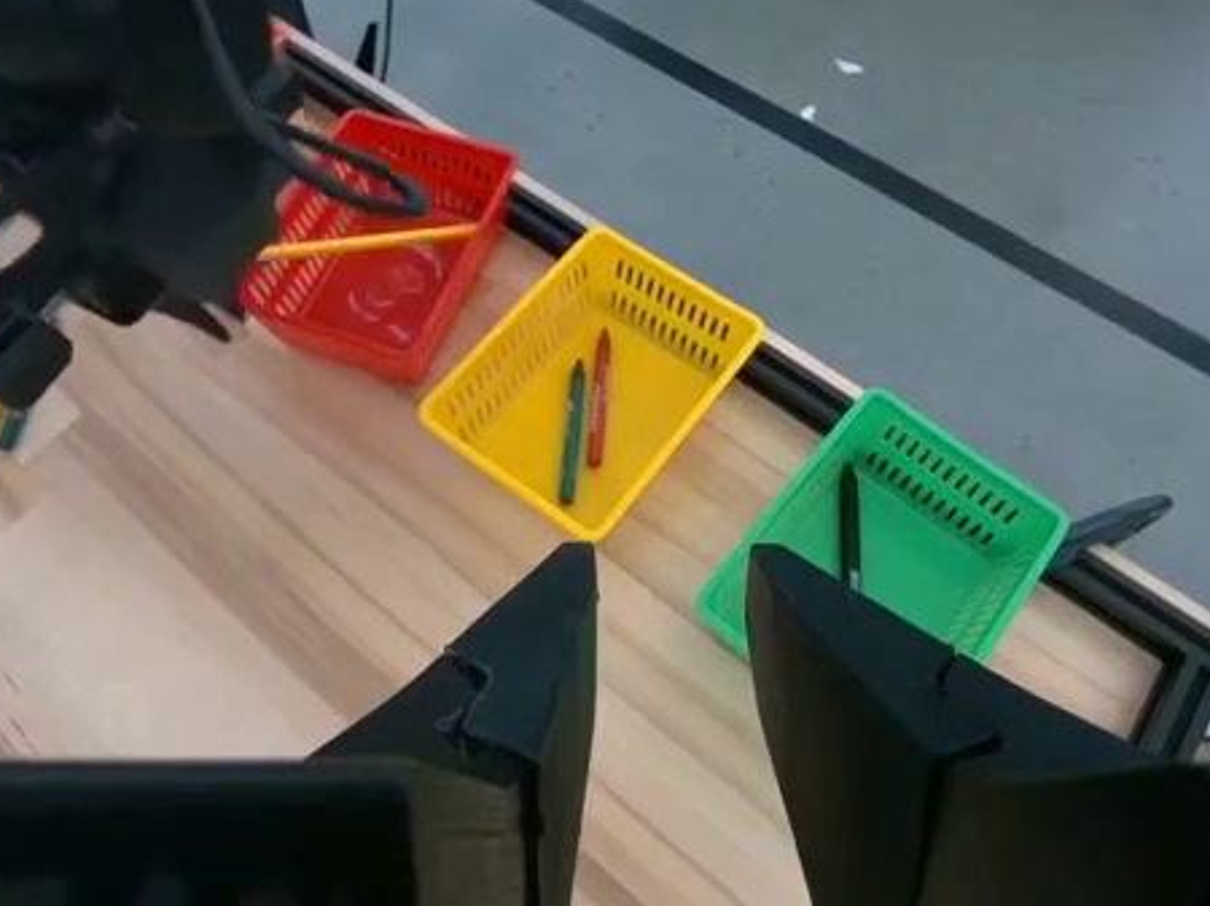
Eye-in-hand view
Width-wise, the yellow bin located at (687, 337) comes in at 14.9 centimetres.
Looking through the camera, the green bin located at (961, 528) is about 45.5 centimetres away.
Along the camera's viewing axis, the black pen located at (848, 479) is 47.2 centimetres out.
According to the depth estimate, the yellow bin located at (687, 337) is 49.7 centimetres from the camera.
